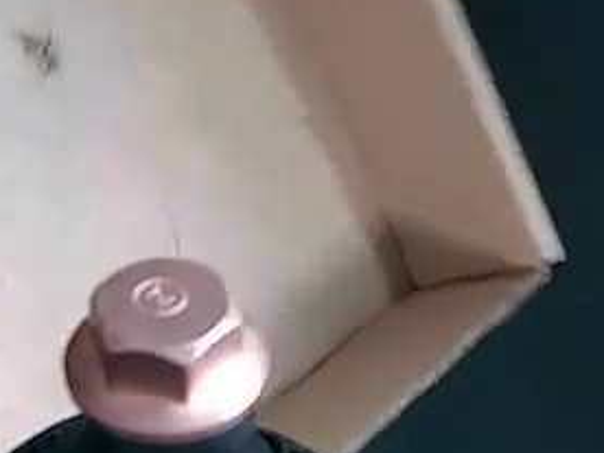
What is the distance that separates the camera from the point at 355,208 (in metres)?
0.257

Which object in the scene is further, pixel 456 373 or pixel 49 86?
pixel 456 373

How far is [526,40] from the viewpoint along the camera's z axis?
0.314 m

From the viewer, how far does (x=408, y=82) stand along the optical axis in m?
0.247

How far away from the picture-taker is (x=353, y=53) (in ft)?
0.822

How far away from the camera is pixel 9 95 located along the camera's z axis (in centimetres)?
20.5

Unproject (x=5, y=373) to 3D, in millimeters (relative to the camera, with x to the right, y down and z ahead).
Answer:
(-60, 30, 197)

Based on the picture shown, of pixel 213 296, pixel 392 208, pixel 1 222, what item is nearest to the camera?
pixel 213 296

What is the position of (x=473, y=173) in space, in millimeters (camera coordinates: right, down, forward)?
(42, -13, 250)

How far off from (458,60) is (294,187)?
0.160 ft

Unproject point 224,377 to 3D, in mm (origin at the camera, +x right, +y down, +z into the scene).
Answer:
(-8, 16, 102)

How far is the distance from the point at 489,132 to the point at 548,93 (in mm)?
81

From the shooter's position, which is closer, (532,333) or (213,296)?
(213,296)

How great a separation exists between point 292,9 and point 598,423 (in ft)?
0.537

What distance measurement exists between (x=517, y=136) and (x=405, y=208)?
0.212 feet

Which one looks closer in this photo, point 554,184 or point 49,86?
point 49,86

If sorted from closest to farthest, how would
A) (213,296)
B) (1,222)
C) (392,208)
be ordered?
(213,296) < (1,222) < (392,208)

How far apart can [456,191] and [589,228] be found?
0.088 meters

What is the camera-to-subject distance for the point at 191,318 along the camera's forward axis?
0.100 meters

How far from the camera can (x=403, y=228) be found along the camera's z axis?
0.858 ft

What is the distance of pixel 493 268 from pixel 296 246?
0.166ft

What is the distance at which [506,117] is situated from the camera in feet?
1.000

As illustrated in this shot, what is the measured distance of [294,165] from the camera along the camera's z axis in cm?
24.7
